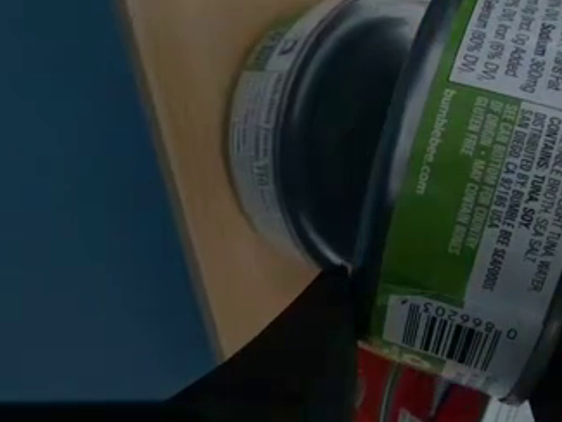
### Give me the direct distance from the surface at (287,166) to the surface at (424,268).
About 54 millimeters.

### Give me the direct distance from the surface at (244,298) to the surface at (524,82).
About 109 millimeters.

### Give me the direct distance from the surface at (434,322) to the surface at (433,244).
About 13 millimeters.

### How far from the camera would you say the surface at (287,166) is?
Maybe 128 millimeters.

### What's the depth to the surface at (434,322)?
About 84 millimeters from the camera.

### So is the surface at (244,298) further from the camera than 90 millimeters, would you say? Answer yes or no.
yes

### the depth at the surface at (524,82)?
About 75 millimeters from the camera.

